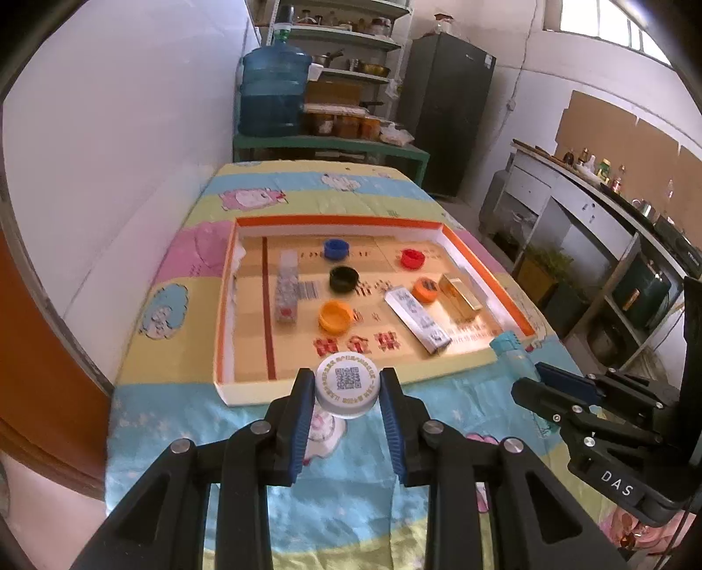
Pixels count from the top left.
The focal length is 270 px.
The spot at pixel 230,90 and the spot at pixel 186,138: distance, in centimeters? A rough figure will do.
49 cm
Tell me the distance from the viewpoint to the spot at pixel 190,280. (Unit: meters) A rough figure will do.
0.26 m
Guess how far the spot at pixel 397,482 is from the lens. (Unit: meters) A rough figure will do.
0.15 m
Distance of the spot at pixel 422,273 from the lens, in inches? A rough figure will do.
13 in
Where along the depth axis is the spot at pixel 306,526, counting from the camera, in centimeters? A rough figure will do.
12 cm
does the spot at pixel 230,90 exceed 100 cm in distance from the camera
no
